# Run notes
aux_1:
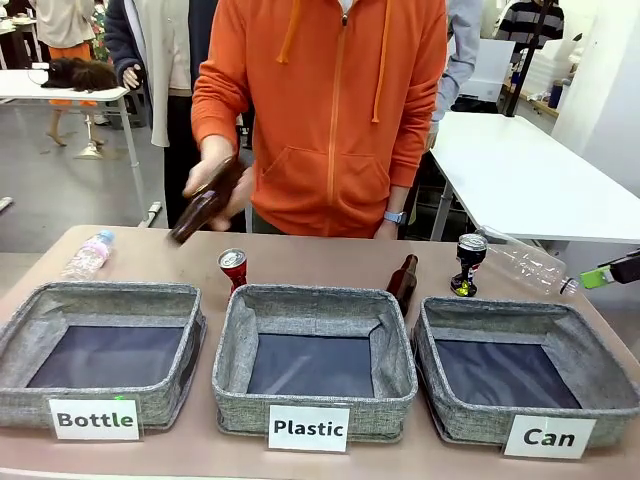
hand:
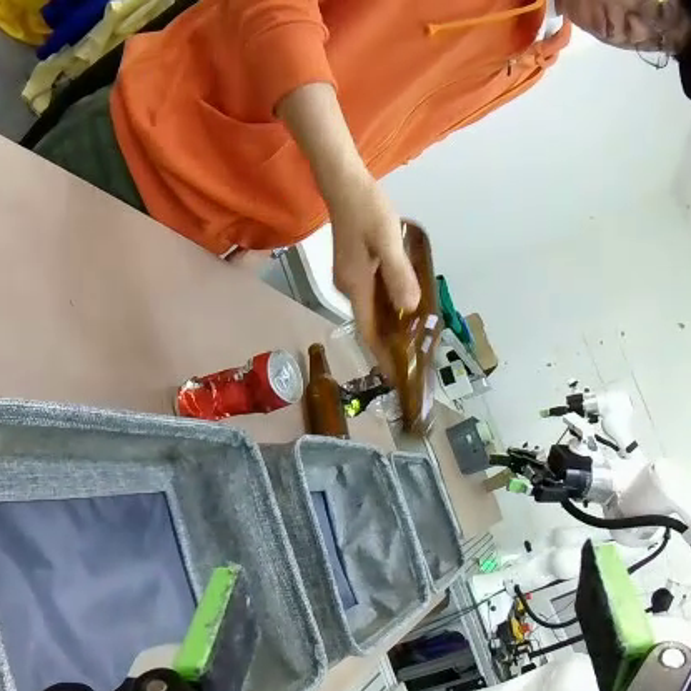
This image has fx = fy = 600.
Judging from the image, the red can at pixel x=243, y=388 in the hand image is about 5.0 inches long.
